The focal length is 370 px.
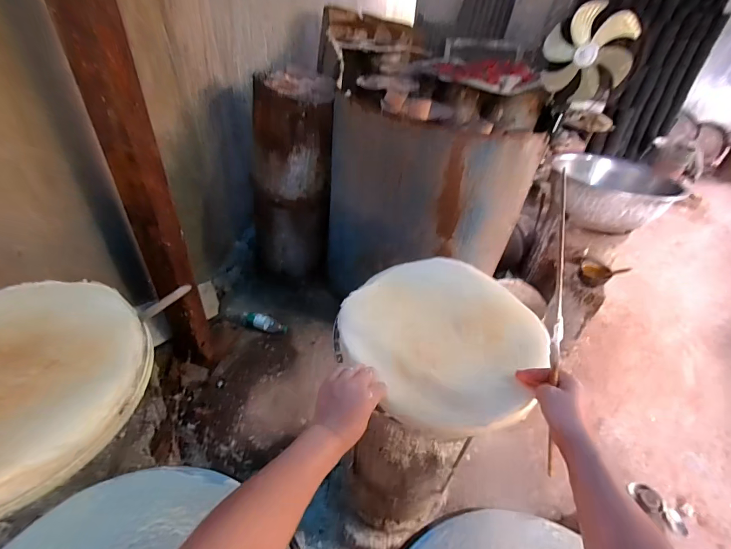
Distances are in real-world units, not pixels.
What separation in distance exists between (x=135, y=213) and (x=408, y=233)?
93.2 cm

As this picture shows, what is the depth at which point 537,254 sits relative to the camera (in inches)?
77.60

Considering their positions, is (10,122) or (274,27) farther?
(274,27)

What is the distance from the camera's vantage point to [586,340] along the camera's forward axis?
6.115ft

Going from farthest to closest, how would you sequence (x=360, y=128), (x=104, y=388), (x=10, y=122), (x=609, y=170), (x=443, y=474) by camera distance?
(x=609, y=170), (x=360, y=128), (x=10, y=122), (x=443, y=474), (x=104, y=388)

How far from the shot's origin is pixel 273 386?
1.562 meters

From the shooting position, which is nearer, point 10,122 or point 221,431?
point 10,122

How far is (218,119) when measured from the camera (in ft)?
5.702

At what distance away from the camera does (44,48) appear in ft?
2.918

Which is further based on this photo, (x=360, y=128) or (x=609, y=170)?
(x=609, y=170)

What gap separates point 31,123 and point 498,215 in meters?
1.430

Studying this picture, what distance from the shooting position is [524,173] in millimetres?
1370

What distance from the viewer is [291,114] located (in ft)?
4.894

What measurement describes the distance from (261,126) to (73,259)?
83.7 centimetres

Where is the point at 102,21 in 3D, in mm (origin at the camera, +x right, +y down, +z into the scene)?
(-588, -565, 834)

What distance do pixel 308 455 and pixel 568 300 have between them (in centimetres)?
160.1

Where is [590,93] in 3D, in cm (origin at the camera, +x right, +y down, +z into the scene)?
(120.2, -96.8, 199.4)

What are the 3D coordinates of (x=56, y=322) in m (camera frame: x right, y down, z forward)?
(-0.476, 0.074, 0.573)

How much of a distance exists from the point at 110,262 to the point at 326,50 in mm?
1801

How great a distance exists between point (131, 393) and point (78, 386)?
7.6 cm

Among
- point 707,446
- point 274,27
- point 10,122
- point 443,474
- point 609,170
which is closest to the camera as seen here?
point 443,474

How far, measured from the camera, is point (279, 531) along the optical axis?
33.9 centimetres

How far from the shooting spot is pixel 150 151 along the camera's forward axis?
1046mm
